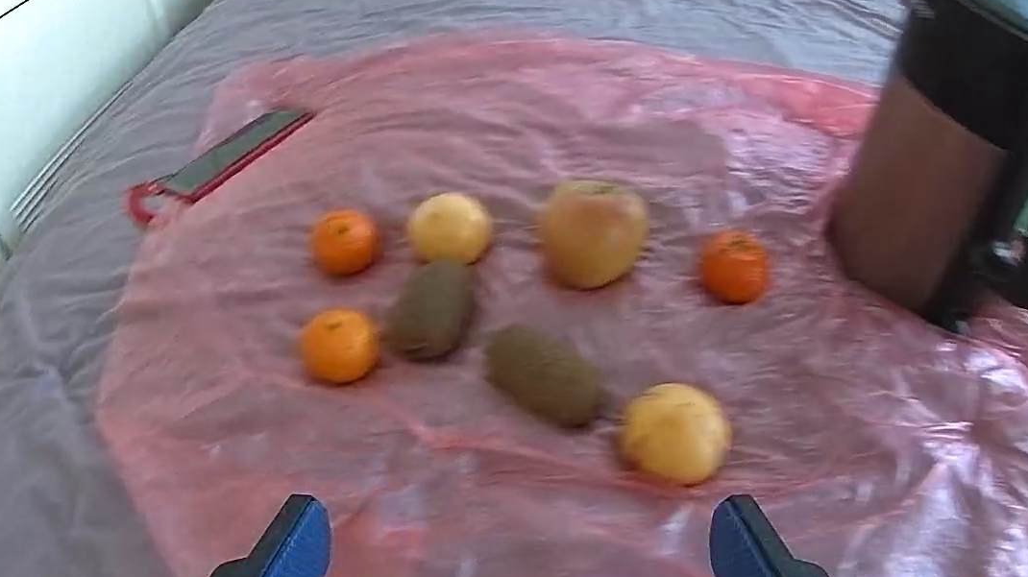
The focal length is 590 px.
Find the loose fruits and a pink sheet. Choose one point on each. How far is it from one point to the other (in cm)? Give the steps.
Loose fruits: at (594, 232), depth: about 34.7 cm
Pink sheet: at (848, 391), depth: about 29.1 cm
Gap in the image plane: about 16.7 cm
Depth gap = 34.7 - 29.1 = 5.6 cm
Total distance = sqrt(gap in the image plane^2 + depth gap^2) = sqrt(16.7^2 + 5.6^2) = 17.6 cm
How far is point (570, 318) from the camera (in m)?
0.351
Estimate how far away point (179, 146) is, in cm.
53.2
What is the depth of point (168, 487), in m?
0.259
